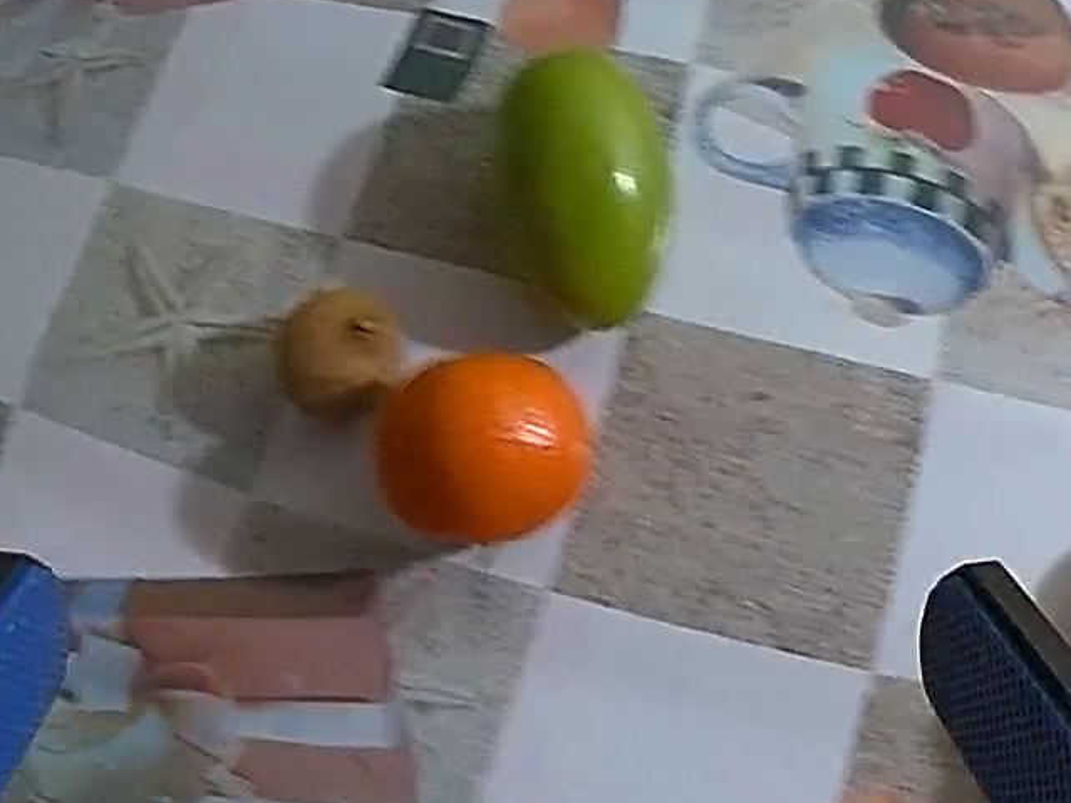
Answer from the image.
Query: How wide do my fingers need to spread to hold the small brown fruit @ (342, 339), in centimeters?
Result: Probably around 2.4 cm.
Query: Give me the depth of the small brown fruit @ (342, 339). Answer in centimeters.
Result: It's 19.7 cm away.
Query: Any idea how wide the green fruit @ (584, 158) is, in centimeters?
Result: Around 3.2 cm, I'd say.
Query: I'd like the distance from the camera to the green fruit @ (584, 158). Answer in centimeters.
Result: Around 19.2 cm.
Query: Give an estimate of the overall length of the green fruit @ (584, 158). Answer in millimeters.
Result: It measures roughly 54 mm.
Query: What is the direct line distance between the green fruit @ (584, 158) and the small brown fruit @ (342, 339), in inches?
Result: Roughly 2.3 in in a straight line.
